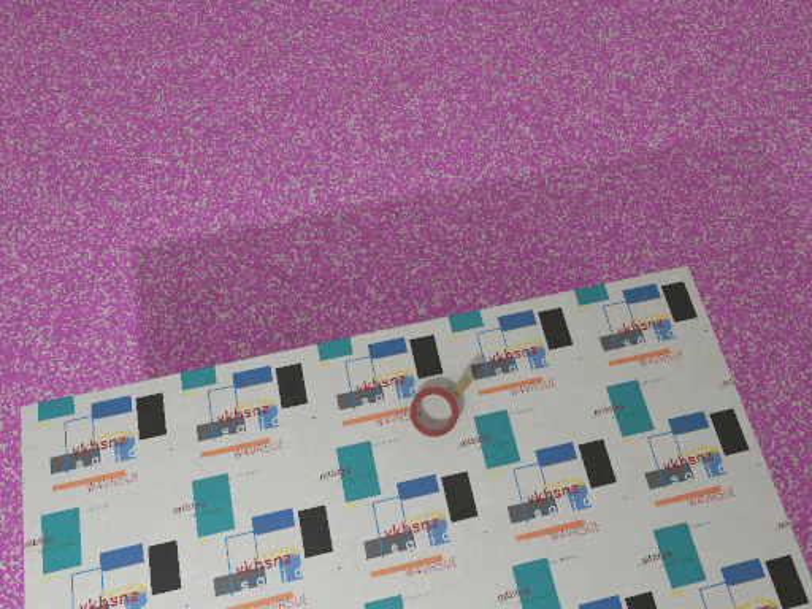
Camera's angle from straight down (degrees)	17
